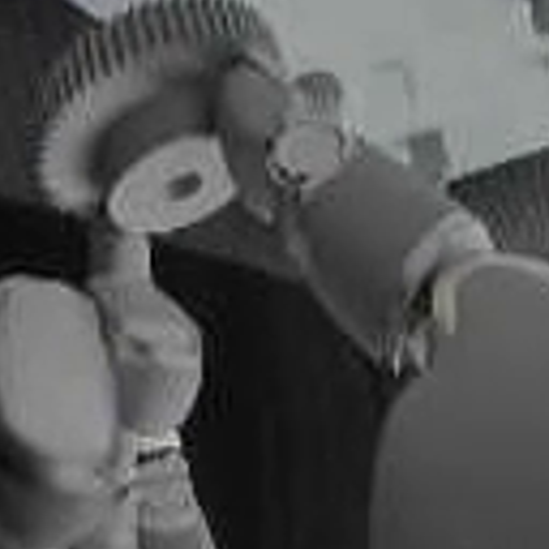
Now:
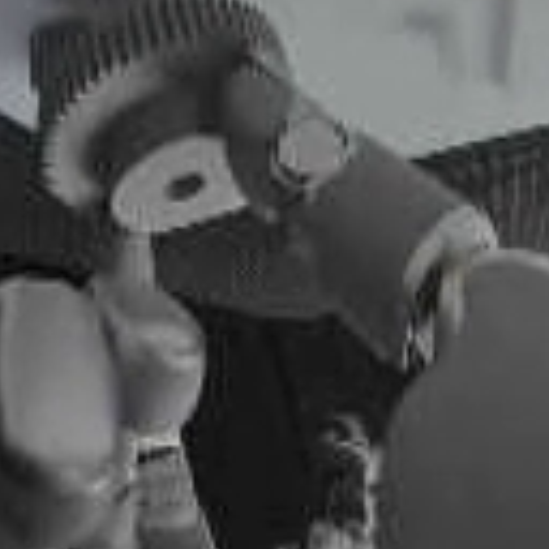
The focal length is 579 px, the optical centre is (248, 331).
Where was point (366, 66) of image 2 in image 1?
[503, 93]
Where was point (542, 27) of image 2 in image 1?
out of view
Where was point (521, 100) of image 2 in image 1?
out of view
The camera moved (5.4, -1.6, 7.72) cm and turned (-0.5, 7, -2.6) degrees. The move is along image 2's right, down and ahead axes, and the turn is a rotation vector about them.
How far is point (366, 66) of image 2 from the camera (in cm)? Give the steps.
Same point in image 1: (503, 93)
Lens distortion: too large to triangulate
Depth ≈ 18.9 cm
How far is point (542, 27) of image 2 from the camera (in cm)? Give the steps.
Same point in image 1: out of view, so can't triangulate
Depth ≈ 15.8 cm
